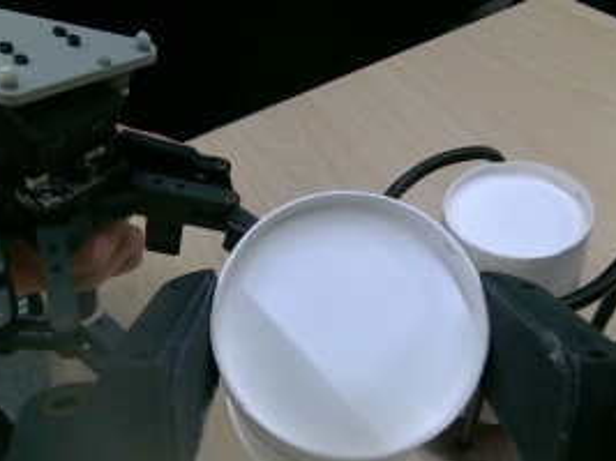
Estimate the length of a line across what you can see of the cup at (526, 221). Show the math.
True span ≈ 5.2 cm
Opposite edges: (446, 196), (587, 240)
Span in the image = √((587 − 446)² + (240 − 196)²) = 148 px
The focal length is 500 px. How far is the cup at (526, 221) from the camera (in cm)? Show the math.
Distance = focal length × true span ÷ span in the image = 500 × 5.2 ÷ 148 = 17.6 cm
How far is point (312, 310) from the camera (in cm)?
9.1
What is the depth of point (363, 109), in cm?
47.7
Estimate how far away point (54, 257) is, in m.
0.188
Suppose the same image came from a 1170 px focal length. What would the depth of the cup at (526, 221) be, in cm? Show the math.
Distance = focal length × true span ÷ span in the image = 1170 × 5.2 ÷ 148 = 41.1 cm
